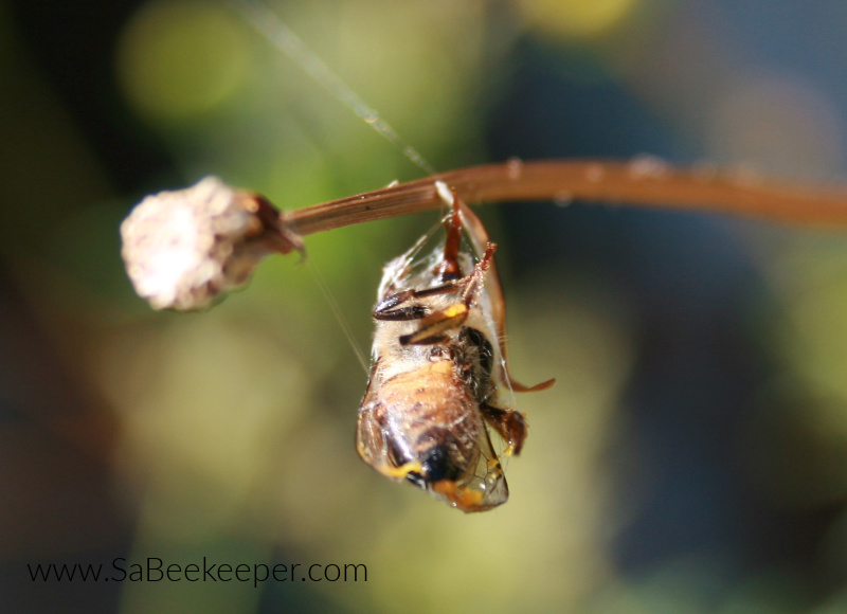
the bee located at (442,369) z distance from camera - 5 cm.
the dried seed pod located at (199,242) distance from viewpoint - 4 cm.
